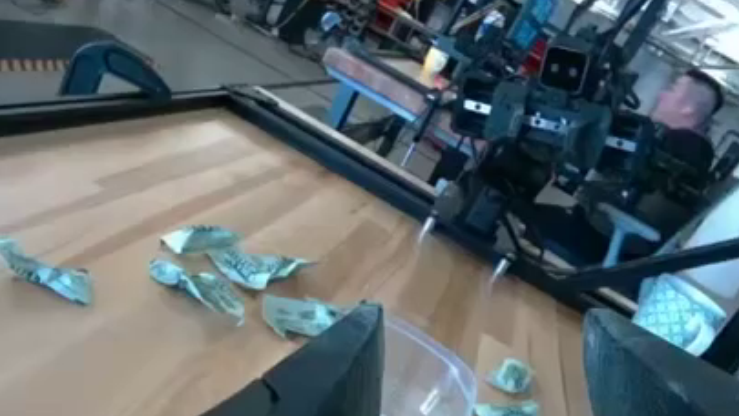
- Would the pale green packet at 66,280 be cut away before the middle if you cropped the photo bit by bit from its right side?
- No.
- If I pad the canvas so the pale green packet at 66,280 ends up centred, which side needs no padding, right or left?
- Right.
